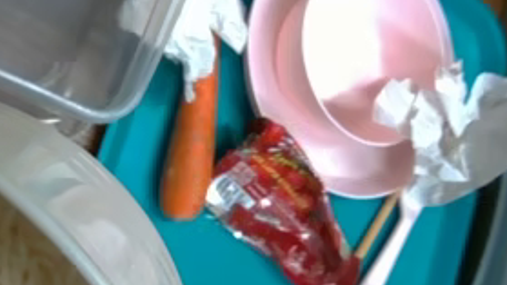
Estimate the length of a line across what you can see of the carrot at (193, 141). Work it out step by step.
Real size ≈ 8.6 cm
Edge pixels: (177, 219), (208, 77)
Apparent size = √((208 − 177)² + (219 − 77)²) = 145 px
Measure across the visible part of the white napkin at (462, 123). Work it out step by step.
Real size ≈ 7.7 cm
Edge pixels: (443, 70), (485, 184)
Apparent size = √((485 − 443)² + (184 − 70)²) = 121 px
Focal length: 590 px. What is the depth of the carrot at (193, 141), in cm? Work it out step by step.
Distance = focal length × real size ÷ apparent size = 590 × 8.6 ÷ 145 = 35.0 cm
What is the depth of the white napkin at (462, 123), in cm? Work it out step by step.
Distance = focal length × real size ÷ apparent size = 590 × 7.7 ÷ 121 = 37.5 cm
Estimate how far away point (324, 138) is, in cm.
38.8
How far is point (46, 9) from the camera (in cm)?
32.8
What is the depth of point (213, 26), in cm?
35.0
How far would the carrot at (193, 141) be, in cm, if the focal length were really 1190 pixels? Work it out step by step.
Distance = focal length × real size ÷ apparent size = 1190 × 8.6 ÷ 145 = 70.6 cm
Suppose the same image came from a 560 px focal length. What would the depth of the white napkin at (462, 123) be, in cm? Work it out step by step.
Distance = focal length × real size ÷ apparent size = 560 × 7.7 ÷ 121 = 35.6 cm
